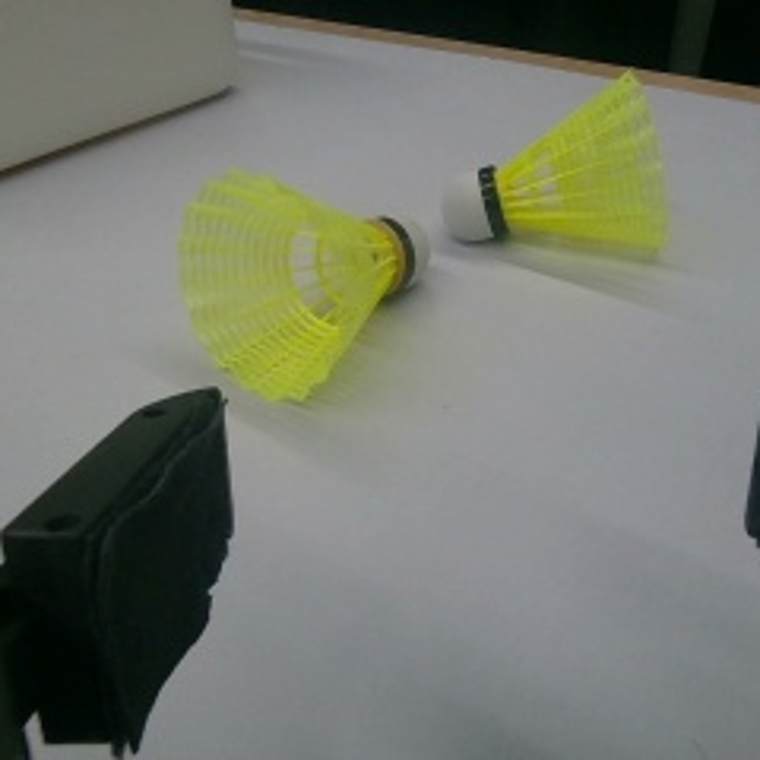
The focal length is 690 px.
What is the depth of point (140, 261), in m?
0.267
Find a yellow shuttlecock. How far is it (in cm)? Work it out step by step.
Position in the image: (251, 289)
Endpoints: (177, 258), (367, 320)
Apparent size = sqrt((367 - 177)^2 + (320 - 258)^2) = 200 px
Real size ≈ 6.0 cm
Depth = focal length * real size / apparent size = 690 * 6.0 / 200 = 20.7 cm
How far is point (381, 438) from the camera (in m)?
0.189
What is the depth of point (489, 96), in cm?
40.9
